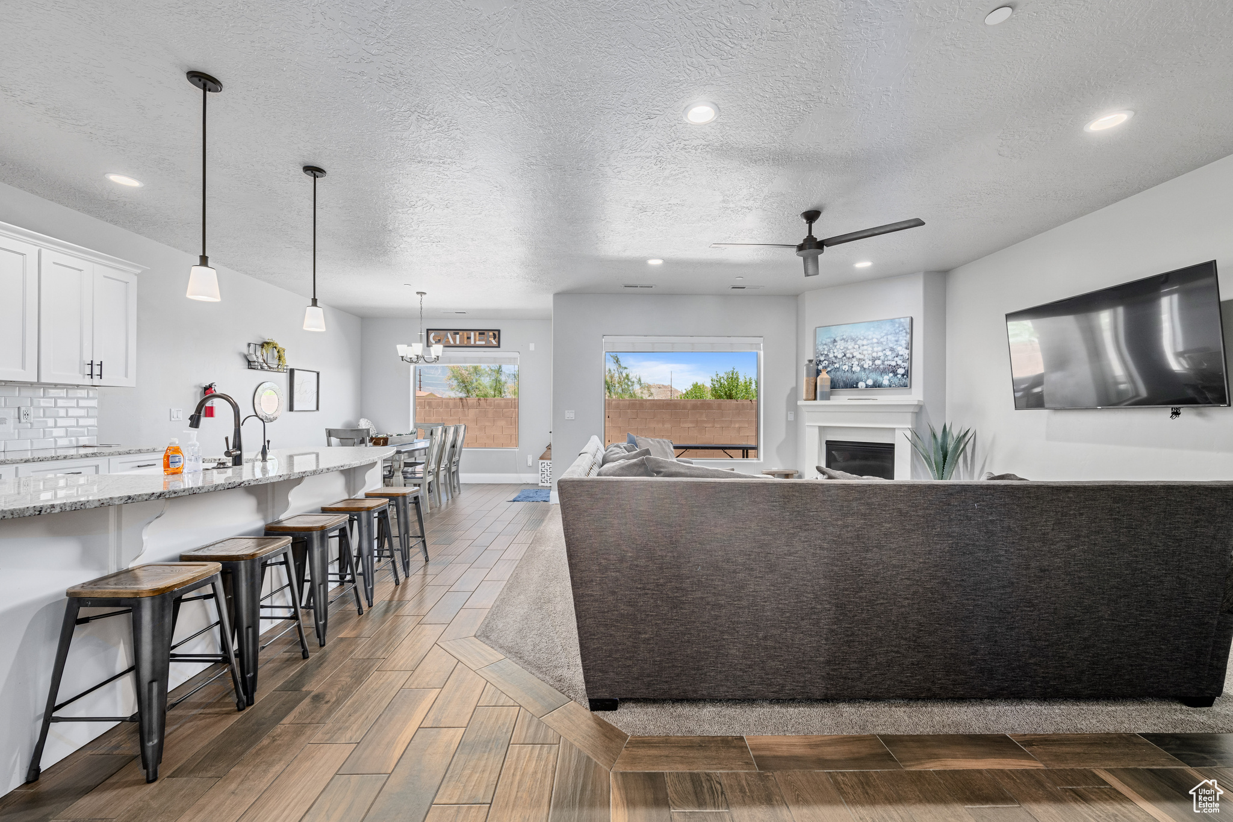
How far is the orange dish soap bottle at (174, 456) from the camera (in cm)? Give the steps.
Opposite edges: (174, 438), (174, 474)
Physical size ≈ 15.2 cm
Apparent size = 474 − 438 = 36 px
Focal length ≈ 530 px
Depth = focal length × physical size / apparent size = 530 × 15.2 / 36 = 223.8 cm
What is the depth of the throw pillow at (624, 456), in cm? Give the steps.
Opposite edges: (602, 460), (650, 449)
Physical size ≈ 31.8 cm
Apparent size = √((650 − 602)² + (460 − 449)²) = 49 px
Depth = focal length × physical size / apparent size = 530 × 31.8 / 49 = 344.0 cm
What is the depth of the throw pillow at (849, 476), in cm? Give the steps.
Opposite edges: (815, 466), (886, 480)
Physical size ≈ 29.1 cm
Apparent size = √((886 − 815)² + (480 − 466)²) = 72 px
Depth = focal length × physical size / apparent size = 530 × 29.1 / 72 = 214.2 cm
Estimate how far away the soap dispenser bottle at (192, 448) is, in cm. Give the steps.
Opposite edges: (191, 428), (192, 472)
Physical size ≈ 19.4 cm
Apparent size = √((192 − 191)² + (472 − 428)²) = 44 px
Depth = focal length × physical size / apparent size = 530 × 19.4 / 44 = 233.7 cm
